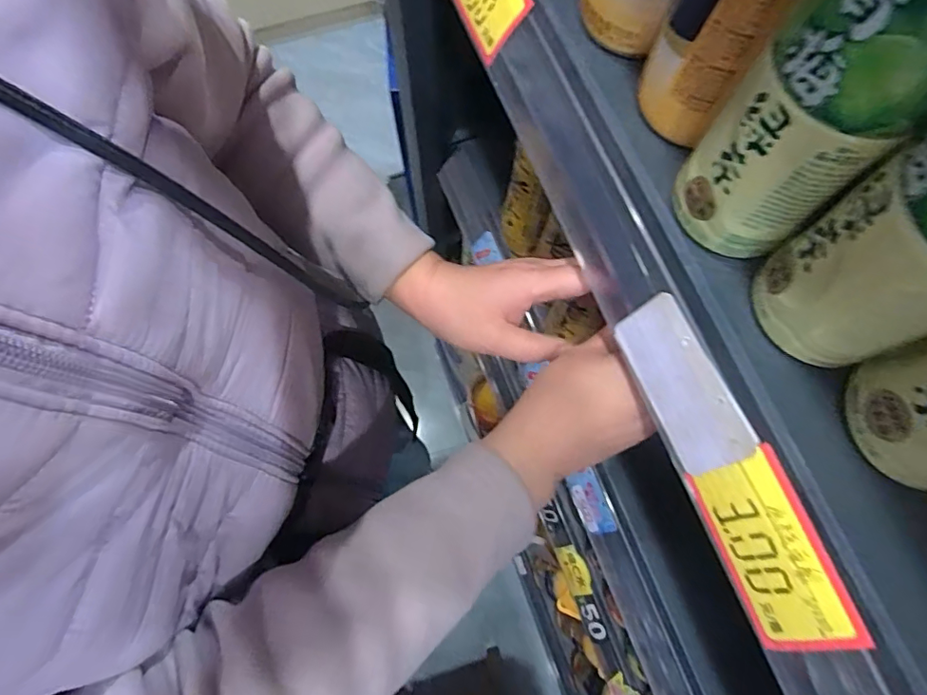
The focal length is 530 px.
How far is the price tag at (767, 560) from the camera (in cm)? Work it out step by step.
Endpoints: (726, 465), (822, 651)
True span ≈ 9.4 cm
Span in the image = sqrt((822 - 726)^2 + (651 - 465)^2) = 209 px
Distance from the camera = focal length * true span / span in the image = 530 * 9.4 / 209 = 23.8 cm
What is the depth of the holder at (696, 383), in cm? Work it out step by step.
Endpoints: (635, 310), (728, 465)
True span ≈ 8.9 cm
Span in the image = sqrt((728 - 635)^2 + (465 - 310)^2) = 181 px
Distance from the camera = focal length * true span / span in the image = 530 * 8.9 / 181 = 26.1 cm
